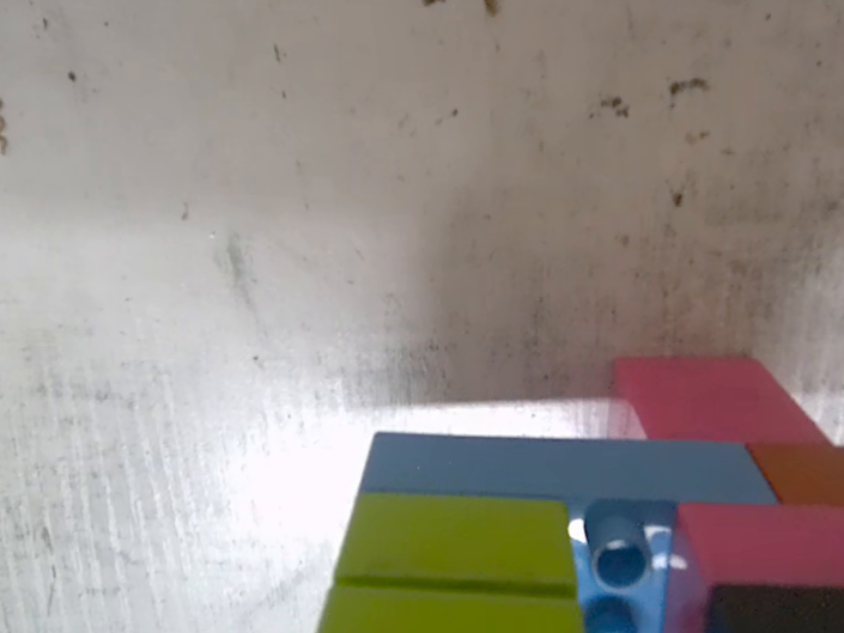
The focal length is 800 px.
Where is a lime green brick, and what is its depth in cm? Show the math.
Position in the image: (484, 545)
Edges: (346, 535), (571, 551)
Size in the image = sqrt((571 - 346)^2 + (551 - 535)^2) = 226 px
Real size ≈ 3.0 cm
Depth = focal length * real size / size in the image = 800 * 3.0 / 226 = 10.6 cm
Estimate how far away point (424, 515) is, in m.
0.114
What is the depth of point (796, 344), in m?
0.172
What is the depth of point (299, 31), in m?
0.152
